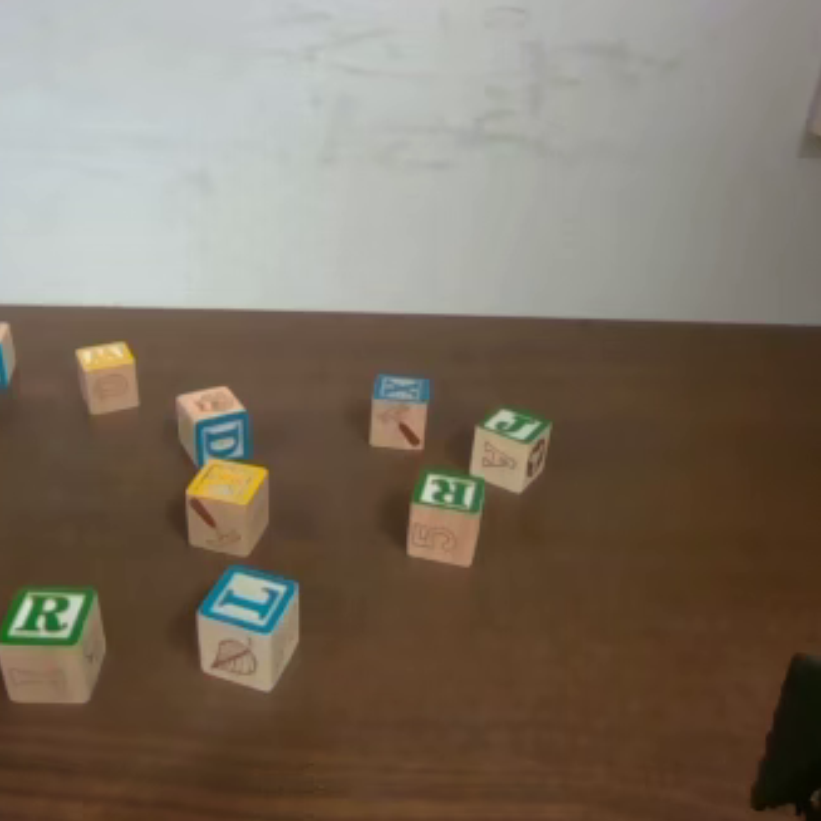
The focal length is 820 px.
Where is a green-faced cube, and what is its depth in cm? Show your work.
Position in the image: (53, 636)
Edge pixels: (50, 588), (50, 701)
Size in pixels = 701 - 588 = 113 px
Actual size: about 4.2 cm
Distance from the camera = focal length * actual size / size in pixels = 820 * 4.2 / 113 = 30.5 cm
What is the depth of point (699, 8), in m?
0.537
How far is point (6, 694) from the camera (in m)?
0.313
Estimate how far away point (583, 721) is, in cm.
30.9
